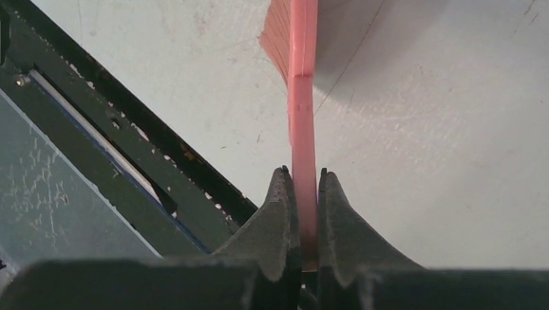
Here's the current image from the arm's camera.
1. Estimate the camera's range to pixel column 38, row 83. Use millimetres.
471 millimetres.
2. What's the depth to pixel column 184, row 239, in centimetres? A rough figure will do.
41 centimetres.
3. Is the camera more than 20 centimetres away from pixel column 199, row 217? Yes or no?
Yes.
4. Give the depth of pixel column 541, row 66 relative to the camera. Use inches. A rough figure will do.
7 inches.
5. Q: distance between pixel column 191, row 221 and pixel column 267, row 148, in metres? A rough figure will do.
0.13 metres.
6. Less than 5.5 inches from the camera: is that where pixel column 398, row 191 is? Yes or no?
No.
